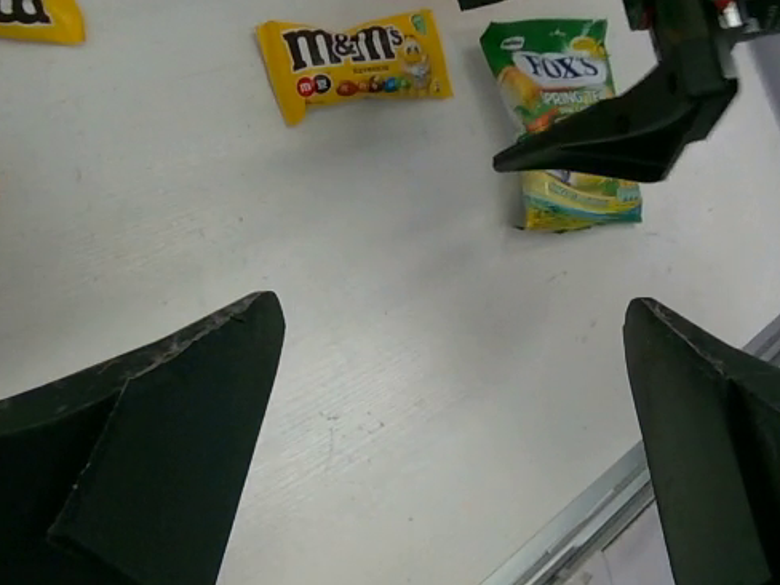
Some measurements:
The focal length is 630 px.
Estimate the distance from the camera to the yellow candy packet located at <24, 0>. Report lengths in centimeters. Digits only.
33

Which side would I find the yellow candy packet located at <24, 0> on relative to my fingers, left or right?
left

